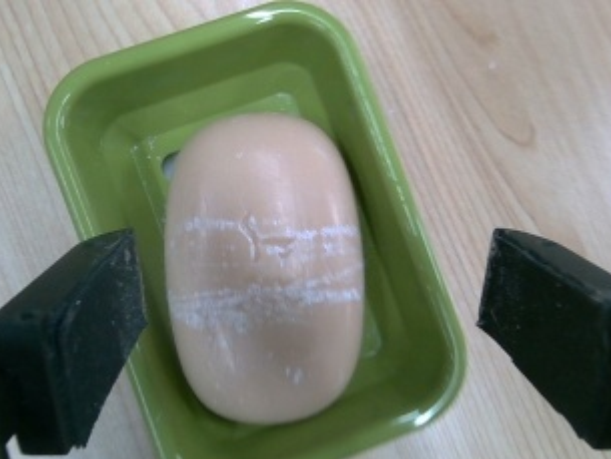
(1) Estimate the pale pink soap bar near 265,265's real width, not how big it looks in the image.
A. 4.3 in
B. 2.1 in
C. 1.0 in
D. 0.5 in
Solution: B
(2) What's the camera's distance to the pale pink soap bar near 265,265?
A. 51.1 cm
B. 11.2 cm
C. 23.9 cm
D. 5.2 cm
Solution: B
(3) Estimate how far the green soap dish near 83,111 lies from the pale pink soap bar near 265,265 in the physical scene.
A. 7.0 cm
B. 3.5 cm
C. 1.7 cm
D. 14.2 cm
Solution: A
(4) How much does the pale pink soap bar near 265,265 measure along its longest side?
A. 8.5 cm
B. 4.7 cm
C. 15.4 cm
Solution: A
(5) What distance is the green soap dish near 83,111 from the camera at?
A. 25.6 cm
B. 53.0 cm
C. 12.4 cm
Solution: C
